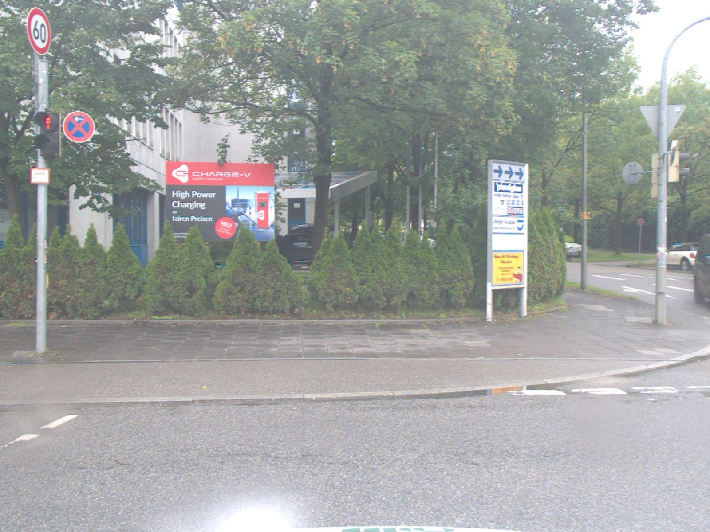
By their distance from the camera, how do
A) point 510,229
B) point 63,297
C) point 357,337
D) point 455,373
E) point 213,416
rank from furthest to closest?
point 510,229, point 63,297, point 357,337, point 455,373, point 213,416

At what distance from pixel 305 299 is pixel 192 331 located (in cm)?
205

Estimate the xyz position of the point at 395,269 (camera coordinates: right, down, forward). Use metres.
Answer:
(0.73, 0.07, 12.75)

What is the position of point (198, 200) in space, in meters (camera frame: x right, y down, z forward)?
(-2.92, -1.17, 13.35)

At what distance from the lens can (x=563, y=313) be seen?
47.4ft

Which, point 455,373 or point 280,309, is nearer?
point 455,373

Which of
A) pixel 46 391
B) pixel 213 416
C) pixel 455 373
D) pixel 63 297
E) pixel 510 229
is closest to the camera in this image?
pixel 213 416

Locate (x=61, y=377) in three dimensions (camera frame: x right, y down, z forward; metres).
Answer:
(-3.50, 1.27, 8.58)

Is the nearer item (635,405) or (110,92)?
(635,405)

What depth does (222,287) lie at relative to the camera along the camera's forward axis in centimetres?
1242

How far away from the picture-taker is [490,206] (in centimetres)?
1307

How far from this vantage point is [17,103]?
38.7 feet

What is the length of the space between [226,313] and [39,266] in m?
3.20

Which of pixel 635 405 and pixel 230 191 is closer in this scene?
pixel 635 405

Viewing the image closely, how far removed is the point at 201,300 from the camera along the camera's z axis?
12.4 metres

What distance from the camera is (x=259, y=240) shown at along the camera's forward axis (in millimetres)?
13623

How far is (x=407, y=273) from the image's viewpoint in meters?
12.8

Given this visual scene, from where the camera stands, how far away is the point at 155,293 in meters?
12.4

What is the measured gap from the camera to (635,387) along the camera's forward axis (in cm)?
816

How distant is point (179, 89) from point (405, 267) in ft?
17.9

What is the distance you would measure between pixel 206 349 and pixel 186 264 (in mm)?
2629

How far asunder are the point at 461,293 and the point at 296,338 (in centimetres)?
361

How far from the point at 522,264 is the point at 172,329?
21.5ft
